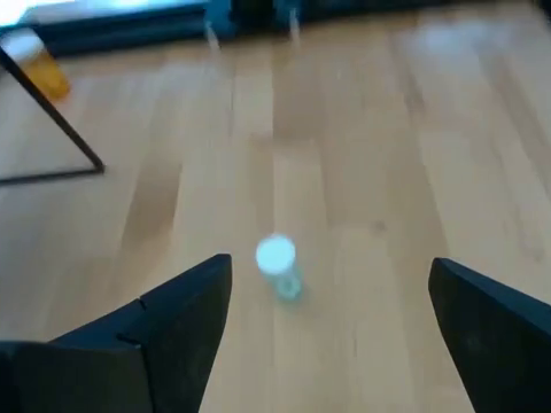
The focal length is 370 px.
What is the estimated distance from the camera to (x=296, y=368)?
261 mm

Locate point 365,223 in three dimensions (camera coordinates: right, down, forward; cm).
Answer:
(7.8, 1.4, 31.5)

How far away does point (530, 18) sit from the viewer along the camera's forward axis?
0.432 meters

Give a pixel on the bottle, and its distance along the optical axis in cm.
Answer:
(277, 267), 24.0 cm

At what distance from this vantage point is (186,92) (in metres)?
0.451

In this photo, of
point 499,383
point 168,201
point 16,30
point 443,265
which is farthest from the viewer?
point 16,30

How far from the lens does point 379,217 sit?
316 mm

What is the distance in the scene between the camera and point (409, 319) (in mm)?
265

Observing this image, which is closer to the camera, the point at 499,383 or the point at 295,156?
the point at 499,383

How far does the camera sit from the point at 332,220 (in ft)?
1.054

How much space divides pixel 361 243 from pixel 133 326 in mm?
257

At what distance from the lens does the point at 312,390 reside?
251 millimetres

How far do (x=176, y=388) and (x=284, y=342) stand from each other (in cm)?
21.2

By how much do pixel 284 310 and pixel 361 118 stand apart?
0.701 ft

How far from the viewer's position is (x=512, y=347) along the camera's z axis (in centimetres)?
6.7

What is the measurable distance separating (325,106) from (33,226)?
1.043 feet

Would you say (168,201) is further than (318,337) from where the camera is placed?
Yes

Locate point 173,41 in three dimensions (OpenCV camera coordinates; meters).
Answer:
(-0.138, -0.225, 0.516)
